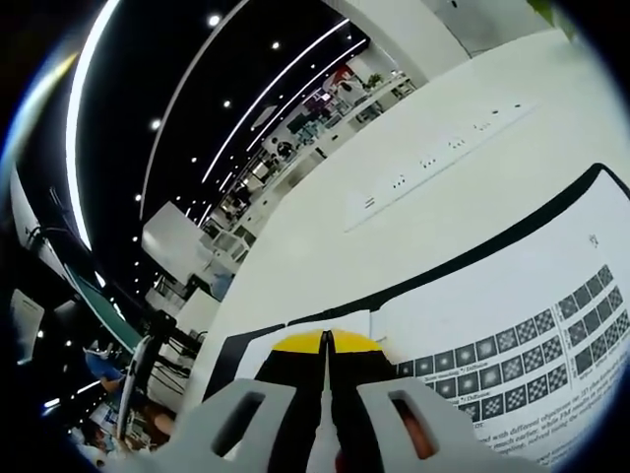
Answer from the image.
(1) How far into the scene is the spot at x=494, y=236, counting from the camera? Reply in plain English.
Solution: The depth of the spot at x=494, y=236 is 4.0 inches.
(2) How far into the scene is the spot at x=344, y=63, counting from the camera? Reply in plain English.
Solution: The depth of the spot at x=344, y=63 is 198.4 inches.
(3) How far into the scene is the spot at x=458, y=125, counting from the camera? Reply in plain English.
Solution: The depth of the spot at x=458, y=125 is 8.7 inches.
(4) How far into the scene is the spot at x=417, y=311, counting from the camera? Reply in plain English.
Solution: The depth of the spot at x=417, y=311 is 4.3 inches.
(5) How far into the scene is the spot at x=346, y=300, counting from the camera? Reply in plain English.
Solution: The depth of the spot at x=346, y=300 is 7.1 inches.
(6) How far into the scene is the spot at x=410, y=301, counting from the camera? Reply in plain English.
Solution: The depth of the spot at x=410, y=301 is 4.7 inches.
